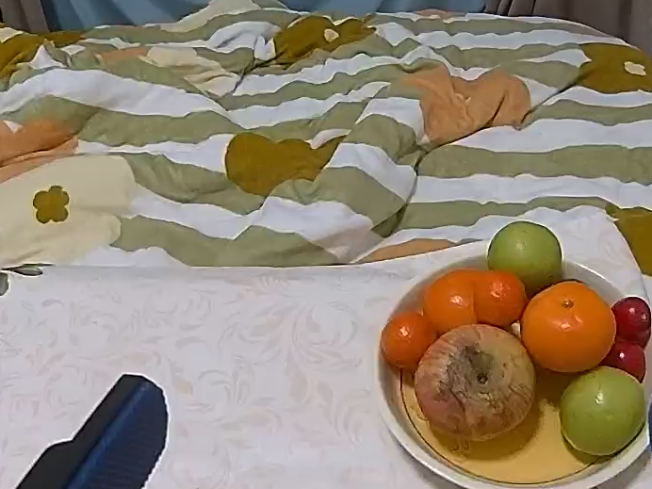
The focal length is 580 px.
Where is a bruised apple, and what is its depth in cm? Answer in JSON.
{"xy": [476, 379], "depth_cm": 32.1}
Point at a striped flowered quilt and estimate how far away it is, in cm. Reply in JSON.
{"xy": [262, 162], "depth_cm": 83.9}
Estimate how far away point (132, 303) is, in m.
0.448
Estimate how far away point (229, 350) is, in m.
0.414
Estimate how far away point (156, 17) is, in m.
1.532
